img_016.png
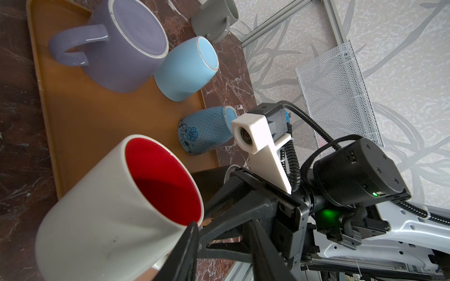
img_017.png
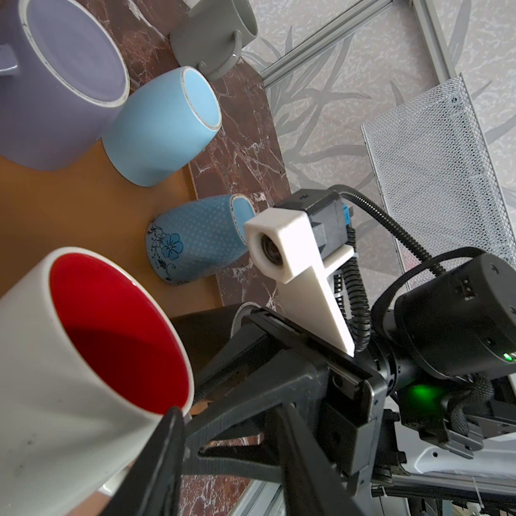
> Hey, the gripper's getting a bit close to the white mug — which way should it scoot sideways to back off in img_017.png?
right
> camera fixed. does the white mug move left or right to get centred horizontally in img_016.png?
right
